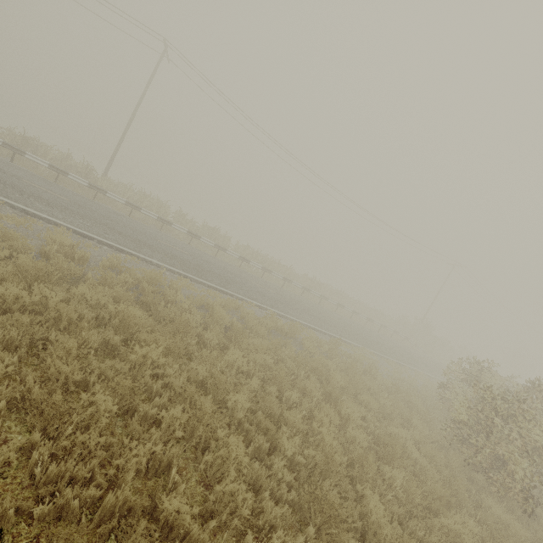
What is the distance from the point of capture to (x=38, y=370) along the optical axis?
416 cm

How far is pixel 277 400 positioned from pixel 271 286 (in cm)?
1301

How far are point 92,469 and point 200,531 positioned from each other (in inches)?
56.1

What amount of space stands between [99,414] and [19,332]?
204 centimetres

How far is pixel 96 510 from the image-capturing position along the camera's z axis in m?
2.94

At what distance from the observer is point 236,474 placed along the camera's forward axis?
3518 mm

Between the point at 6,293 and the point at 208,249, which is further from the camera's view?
the point at 208,249

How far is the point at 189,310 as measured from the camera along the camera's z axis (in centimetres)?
821

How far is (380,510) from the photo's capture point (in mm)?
4457

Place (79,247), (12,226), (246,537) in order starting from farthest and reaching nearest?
(79,247), (12,226), (246,537)

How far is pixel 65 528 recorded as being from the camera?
106 inches

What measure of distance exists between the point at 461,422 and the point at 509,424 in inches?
46.9

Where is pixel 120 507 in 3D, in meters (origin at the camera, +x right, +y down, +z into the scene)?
(-1.62, 2.54, 2.92)

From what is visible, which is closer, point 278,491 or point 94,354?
point 278,491

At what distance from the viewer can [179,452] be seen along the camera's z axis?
372 cm

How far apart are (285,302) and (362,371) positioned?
6084 mm

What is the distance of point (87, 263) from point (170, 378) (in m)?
5.19

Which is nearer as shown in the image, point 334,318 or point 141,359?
point 141,359

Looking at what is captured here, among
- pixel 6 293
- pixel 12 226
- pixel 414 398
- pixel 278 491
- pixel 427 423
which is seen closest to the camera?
pixel 278 491

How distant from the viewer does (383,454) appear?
6.72 metres

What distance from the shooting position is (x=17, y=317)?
4227 mm
